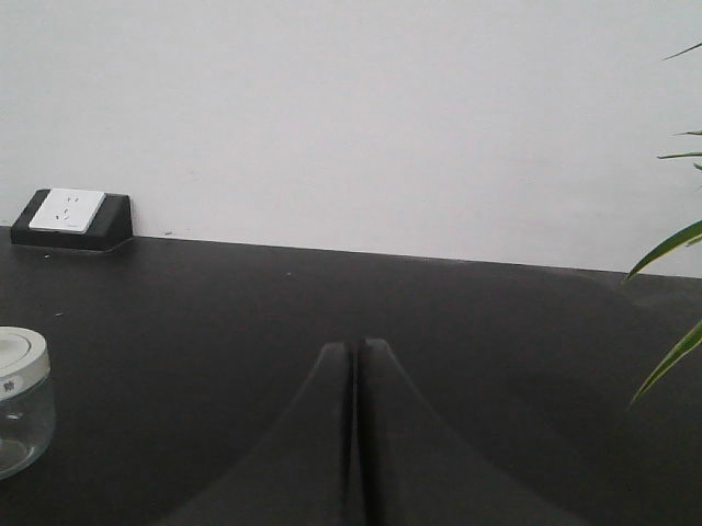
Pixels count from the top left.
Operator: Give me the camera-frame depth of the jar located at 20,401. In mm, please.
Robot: 353
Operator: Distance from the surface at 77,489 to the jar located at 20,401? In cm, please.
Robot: 7.0
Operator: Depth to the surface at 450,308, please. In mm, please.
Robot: 687
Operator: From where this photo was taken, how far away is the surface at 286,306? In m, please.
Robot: 0.664
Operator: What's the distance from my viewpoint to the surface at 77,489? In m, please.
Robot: 0.363
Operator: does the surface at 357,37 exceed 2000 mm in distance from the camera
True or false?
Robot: false
